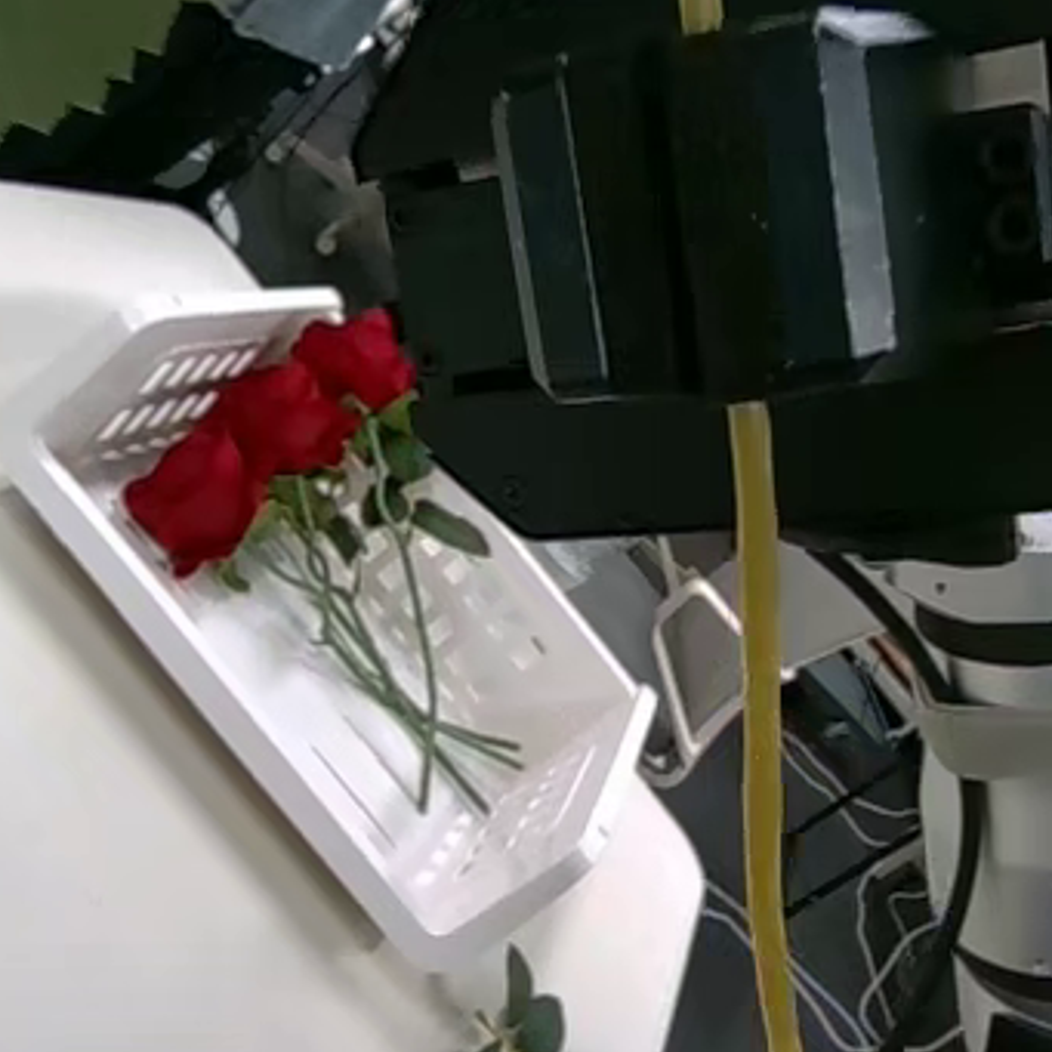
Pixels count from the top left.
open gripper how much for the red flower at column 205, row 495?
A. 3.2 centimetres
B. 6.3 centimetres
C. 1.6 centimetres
B.
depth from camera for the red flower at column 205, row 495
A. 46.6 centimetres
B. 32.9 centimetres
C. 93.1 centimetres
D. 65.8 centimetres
D.
